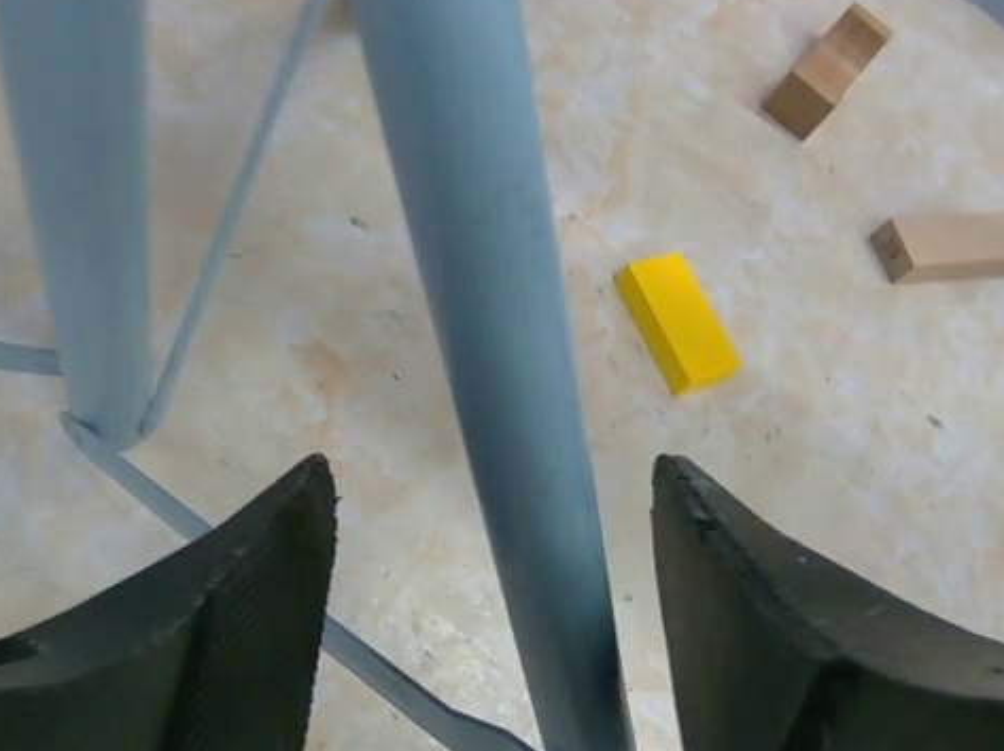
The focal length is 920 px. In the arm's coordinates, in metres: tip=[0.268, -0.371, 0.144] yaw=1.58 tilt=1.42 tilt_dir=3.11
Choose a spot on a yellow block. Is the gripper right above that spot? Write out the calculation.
Yellow block: at (656, 285)
Where the gripper would land: (367, 651)
Error right in the image ≈ 0.093 m
Error up in the image ≈ 0.134 m
Image right, in the arm's axes = (cos(yaw), sin(yaw)) = (cos(1.58), sin(1.58)) = (-0.009, 1.000)
Image up, in the arm's axes = (-sin(yaw), cos(yaw)) = (-1.000, -0.009)
Move = error right · image right + error up · image up = 0.093 · (-0.009, 1.000) + 0.134 · (-1.000, -0.009) = (-0.135, 0.092) m
Goal = tip + move = (0.268, -0.371) + (-0.135, 0.092) = (0.133, -0.279) m
Length of the move = √((-0.135)² + 0.092²) = 0.163 m
Lined up (within 0.02 m)? 0.163 ≥ 0.02, so no
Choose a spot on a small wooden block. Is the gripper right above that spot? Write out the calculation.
Small wooden block: at (932, 245)
Where the gripper would land: (367, 651)
Error right in the image ≈ 0.225 m
Error up in the image ≈ 0.182 m
Image right, in the arm's axes = (cos(yaw), sin(yaw)) = (cos(1.58), sin(1.58)) = (-0.009, 1.000)
Image up, in the arm's axes = (-sin(yaw), cos(yaw)) = (-1.000, -0.009)
Move = error right · image right + error up · image up = 0.225 · (-0.009, 1.000) + 0.182 · (-1.000, -0.009) = (-0.184, 0.223) m
Goal = tip + move = (0.268, -0.371) + (-0.184, 0.223) = (0.084, -0.148) m
Length of the move = √((-0.184)² + 0.223²) = 0.289 m
Lined up (within 0.02 m)? 0.289 ≥ 0.02, so no
